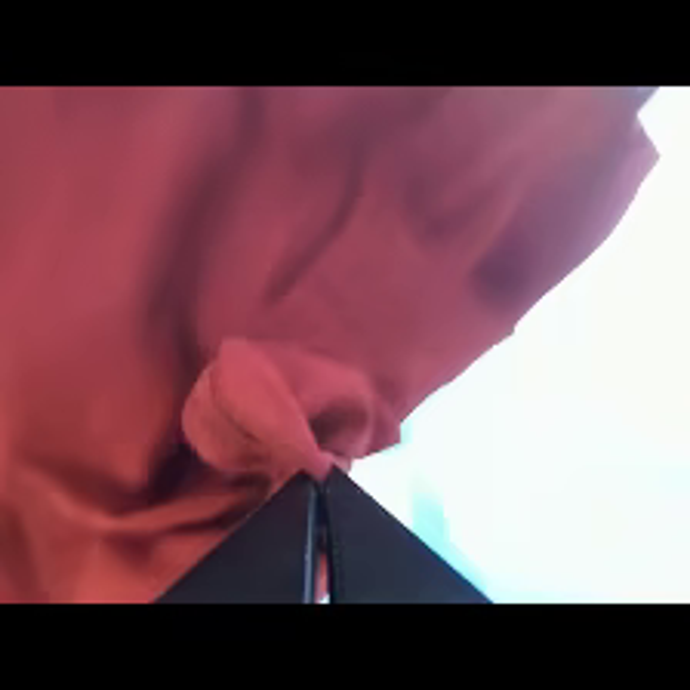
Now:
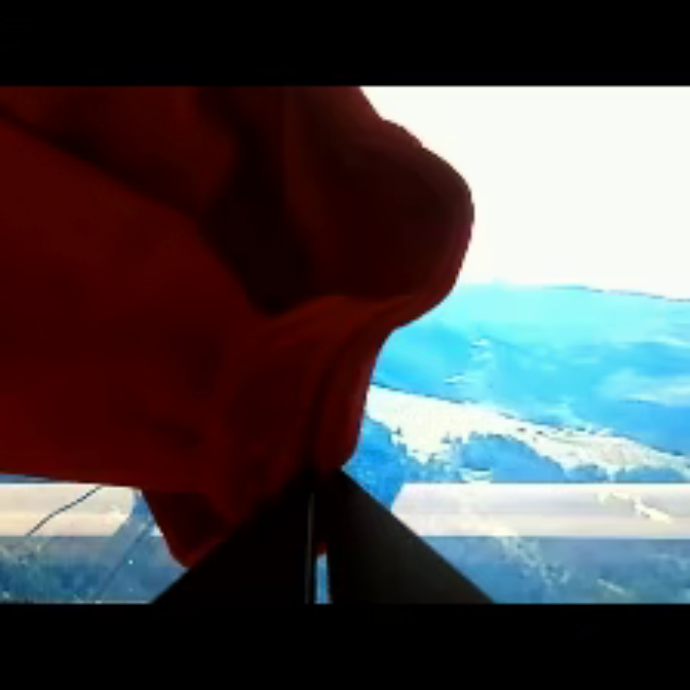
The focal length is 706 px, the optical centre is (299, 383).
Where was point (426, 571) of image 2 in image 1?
on the gripper
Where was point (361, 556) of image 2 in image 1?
on the gripper
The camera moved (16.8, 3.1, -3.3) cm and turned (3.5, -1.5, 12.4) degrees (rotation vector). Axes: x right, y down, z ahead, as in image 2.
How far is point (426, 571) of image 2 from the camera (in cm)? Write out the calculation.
Match in image 1: it moves with the camera, so can't triangulate
Estimated depth: about 13.2 cm
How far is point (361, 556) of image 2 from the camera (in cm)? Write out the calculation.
Match in image 1: it moves with the camera, so can't triangulate
Estimated depth: about 13.9 cm
